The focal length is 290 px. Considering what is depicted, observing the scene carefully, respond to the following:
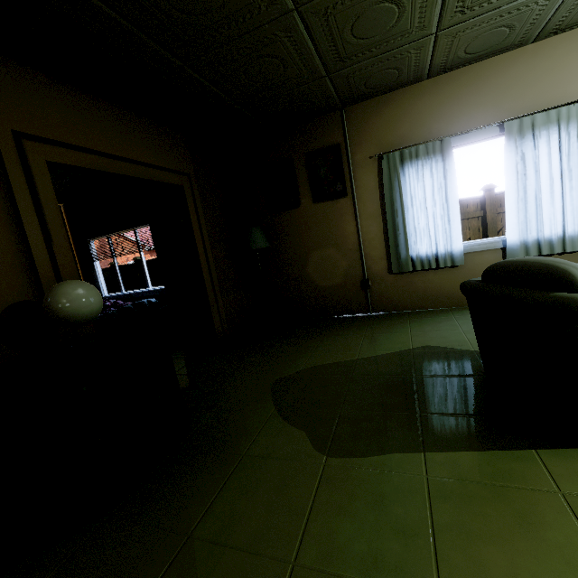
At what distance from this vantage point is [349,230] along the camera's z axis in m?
4.08

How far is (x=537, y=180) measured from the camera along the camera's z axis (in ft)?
10.5

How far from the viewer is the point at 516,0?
2.36 meters

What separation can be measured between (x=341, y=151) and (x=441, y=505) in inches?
152

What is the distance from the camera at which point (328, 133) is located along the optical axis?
392 cm

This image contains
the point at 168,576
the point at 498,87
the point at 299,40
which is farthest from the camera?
the point at 498,87

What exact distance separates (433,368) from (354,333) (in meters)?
1.21

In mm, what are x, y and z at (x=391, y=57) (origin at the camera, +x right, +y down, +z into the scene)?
(1008, -2278, 2842)

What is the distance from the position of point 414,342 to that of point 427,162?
88.1 inches

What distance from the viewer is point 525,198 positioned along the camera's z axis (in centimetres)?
328

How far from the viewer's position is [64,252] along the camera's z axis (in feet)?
7.23

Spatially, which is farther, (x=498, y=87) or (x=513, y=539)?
(x=498, y=87)

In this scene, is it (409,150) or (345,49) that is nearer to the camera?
(345,49)

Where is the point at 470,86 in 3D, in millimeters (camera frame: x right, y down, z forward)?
(2076, -2313, 3297)

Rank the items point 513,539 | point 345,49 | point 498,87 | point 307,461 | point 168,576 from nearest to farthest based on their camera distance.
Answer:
point 513,539
point 168,576
point 307,461
point 345,49
point 498,87

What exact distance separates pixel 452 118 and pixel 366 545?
412 centimetres

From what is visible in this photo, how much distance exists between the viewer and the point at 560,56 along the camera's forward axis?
2996 millimetres

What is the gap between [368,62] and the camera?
287cm

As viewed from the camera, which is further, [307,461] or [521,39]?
[521,39]

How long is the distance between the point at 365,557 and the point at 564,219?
3.91 m

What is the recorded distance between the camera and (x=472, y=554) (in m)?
1.03

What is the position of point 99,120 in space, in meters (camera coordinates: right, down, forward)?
(-1.70, -1.51, 2.59)

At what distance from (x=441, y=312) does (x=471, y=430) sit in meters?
2.37
